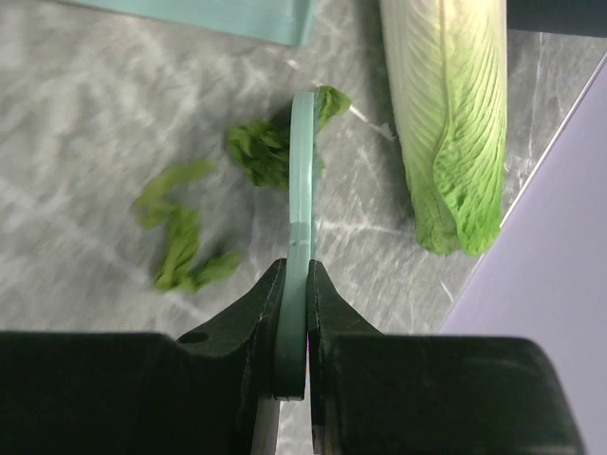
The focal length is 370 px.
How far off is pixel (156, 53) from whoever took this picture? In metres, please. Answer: Pixel (156, 53) sits about 0.199 metres away.
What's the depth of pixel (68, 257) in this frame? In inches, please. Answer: Approximately 8.5 inches.
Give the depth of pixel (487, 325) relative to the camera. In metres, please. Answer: Roughly 0.517 metres from the viewpoint.
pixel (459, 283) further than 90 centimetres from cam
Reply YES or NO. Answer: NO
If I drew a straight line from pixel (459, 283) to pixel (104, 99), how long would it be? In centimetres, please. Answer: Close to 46.9 centimetres.
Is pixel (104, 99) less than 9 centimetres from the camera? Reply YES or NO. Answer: NO
